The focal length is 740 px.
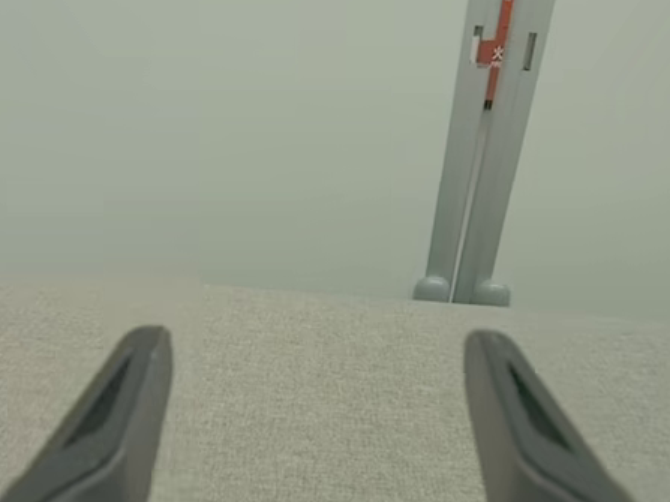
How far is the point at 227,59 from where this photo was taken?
0.725 m

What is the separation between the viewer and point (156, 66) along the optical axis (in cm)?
72.3

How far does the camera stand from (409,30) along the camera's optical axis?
725 millimetres

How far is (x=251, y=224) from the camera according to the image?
0.793 m

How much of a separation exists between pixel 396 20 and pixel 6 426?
1.767 ft

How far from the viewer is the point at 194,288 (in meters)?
0.474

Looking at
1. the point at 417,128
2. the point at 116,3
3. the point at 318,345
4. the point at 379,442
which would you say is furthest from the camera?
the point at 417,128

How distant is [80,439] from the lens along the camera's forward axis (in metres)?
0.081

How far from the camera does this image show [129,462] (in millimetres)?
81

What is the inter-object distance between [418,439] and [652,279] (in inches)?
23.56

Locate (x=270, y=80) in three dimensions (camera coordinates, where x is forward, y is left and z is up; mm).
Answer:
(736, 64, 168)

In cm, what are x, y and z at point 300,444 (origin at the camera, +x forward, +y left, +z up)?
(32.6, 1.5, -8.8)

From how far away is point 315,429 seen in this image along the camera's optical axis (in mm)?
337

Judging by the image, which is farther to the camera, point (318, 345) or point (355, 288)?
point (355, 288)

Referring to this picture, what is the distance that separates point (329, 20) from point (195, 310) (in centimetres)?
38.2

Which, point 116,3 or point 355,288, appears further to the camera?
point 355,288

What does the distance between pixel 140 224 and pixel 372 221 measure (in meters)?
0.251

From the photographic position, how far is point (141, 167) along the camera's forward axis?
76.2 cm

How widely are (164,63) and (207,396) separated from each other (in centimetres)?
45.8

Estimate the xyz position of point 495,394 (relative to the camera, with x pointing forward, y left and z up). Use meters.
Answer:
(0.091, -0.020, -0.018)

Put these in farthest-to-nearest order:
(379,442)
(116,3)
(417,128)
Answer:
(417,128)
(116,3)
(379,442)

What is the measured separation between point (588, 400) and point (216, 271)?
1.663 feet
